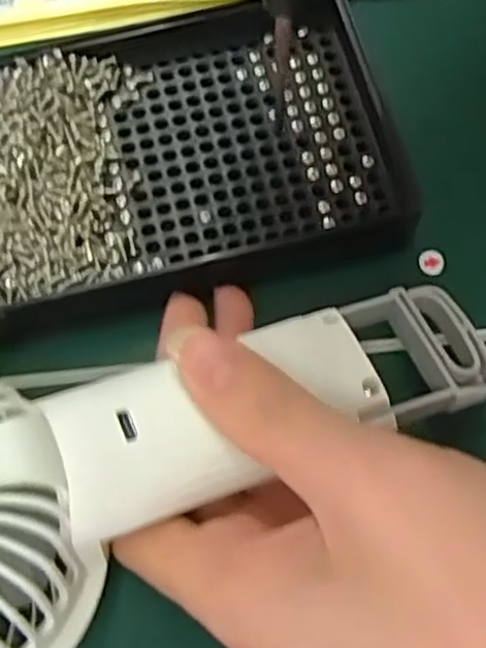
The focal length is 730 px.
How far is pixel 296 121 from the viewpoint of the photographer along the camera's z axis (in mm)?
247

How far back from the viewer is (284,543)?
0.504 ft

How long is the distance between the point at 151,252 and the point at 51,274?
31mm

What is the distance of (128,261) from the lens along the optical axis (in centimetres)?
22.7

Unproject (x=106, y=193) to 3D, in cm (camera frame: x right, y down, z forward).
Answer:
(-4.3, -4.0, 23.6)

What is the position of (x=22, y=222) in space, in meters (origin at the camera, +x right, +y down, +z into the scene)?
(-0.067, -0.030, 0.227)

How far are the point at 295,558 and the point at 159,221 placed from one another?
0.403ft

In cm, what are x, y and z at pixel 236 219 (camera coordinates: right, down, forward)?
(-0.2, -3.1, 23.3)

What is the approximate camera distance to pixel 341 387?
0.189 metres

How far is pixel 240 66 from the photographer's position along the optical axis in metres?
0.256

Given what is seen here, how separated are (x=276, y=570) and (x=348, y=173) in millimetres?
137

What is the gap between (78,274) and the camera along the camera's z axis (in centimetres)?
22.3

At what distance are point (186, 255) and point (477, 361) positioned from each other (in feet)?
0.303

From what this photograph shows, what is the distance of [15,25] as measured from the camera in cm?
27.8

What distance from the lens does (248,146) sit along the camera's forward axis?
243mm

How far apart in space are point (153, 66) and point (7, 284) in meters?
0.093

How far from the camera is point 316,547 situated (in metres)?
0.149
